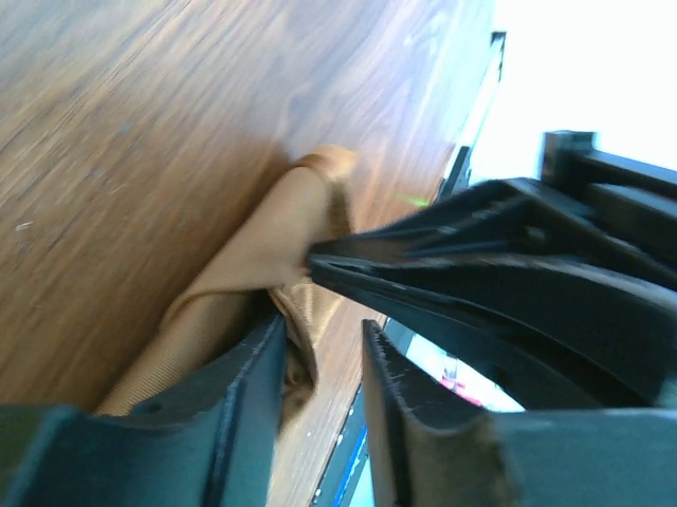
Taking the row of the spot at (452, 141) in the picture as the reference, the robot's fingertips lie below it.
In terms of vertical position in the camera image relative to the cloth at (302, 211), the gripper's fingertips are further down.
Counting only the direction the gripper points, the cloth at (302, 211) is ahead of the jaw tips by 3 cm.
